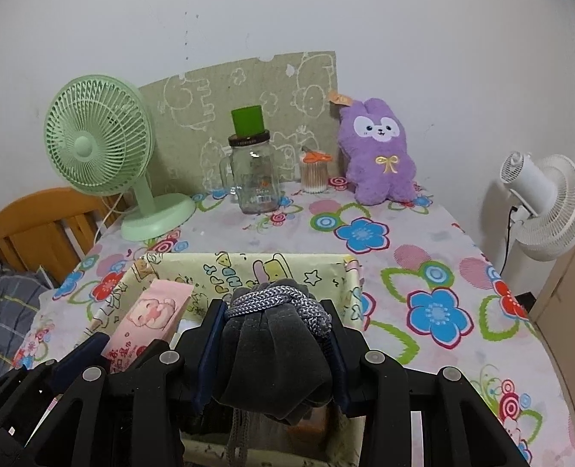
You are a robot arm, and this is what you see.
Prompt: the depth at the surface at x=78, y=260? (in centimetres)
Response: Maybe 69.2 centimetres.

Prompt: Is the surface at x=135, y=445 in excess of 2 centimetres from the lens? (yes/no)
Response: Yes

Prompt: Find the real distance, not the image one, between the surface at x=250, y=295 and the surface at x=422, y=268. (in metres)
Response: Roughly 0.278 metres.

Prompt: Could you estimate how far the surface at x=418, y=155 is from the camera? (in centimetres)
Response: About 55.5 centimetres from the camera.

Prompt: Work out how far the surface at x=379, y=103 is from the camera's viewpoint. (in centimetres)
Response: 47.1 centimetres or so.

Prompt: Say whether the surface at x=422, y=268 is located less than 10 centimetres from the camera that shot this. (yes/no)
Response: No

